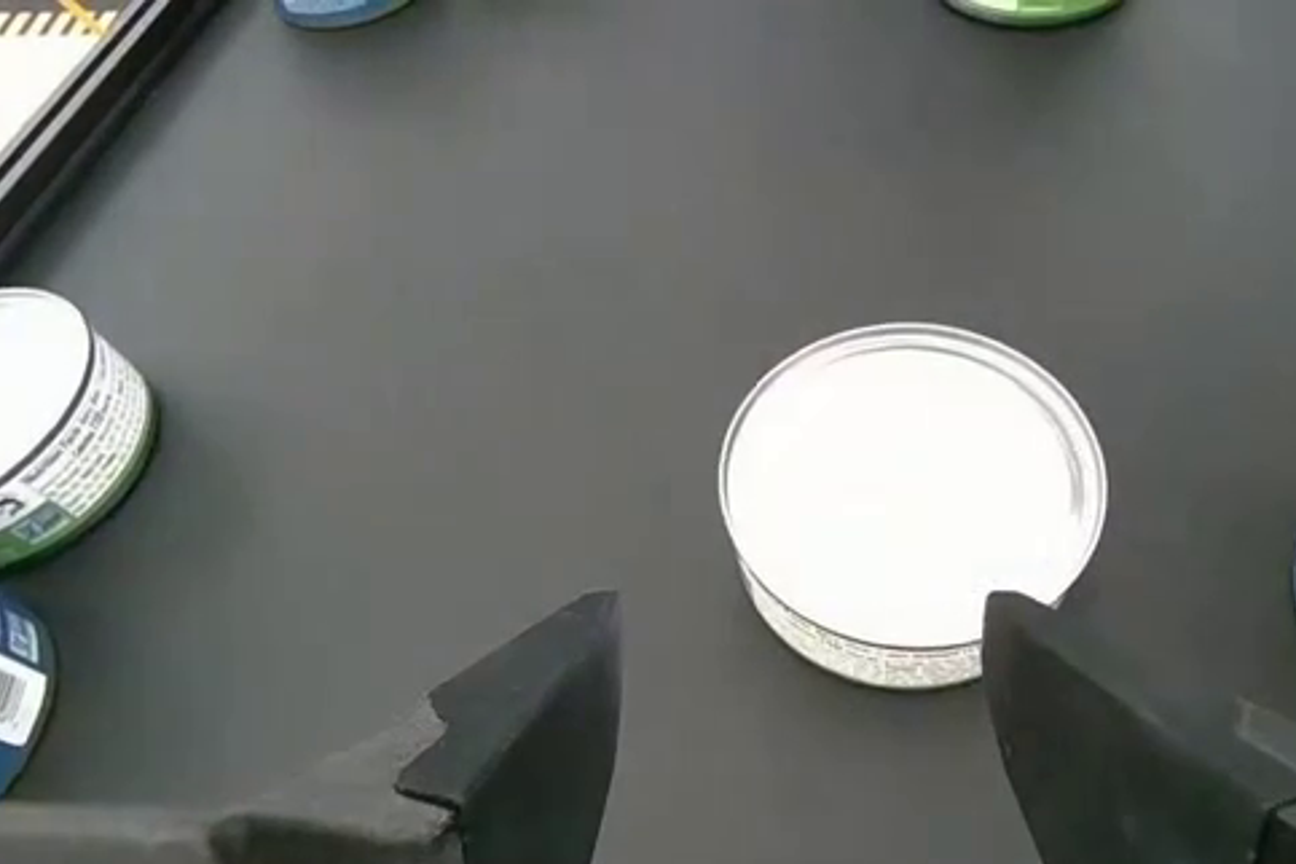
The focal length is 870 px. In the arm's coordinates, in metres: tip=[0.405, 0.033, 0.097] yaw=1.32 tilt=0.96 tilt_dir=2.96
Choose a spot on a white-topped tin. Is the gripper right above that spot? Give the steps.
White-topped tin: pixel (916, 503)
Where the gripper would land: (816, 839)
Error right in the picture: about 0.026 m
Error up in the picture: about 0.061 m
Picture right, in the arm's axes = (cos(yaw), sin(yaw)) = (cos(1.32), sin(1.32)) = (0.248, 0.969)
Picture up, in the arm's axes = (-sin(yaw), cos(yaw)) = (-0.969, 0.248)
Move = error right * picture right + error up * picture up = 0.026 * (0.248, 0.969) + 0.061 * (-0.969, 0.248) = (-0.053, 0.040) m
Goal = tip + move = (0.405, 0.033) + (-0.053, 0.040) = (0.352, 0.073) m
Distance to move = sqrt((-0.053)^2 + 0.040^2) = 0.066 m
Lined up (within 0.02 m)? 0.066 >= 0.02, so no
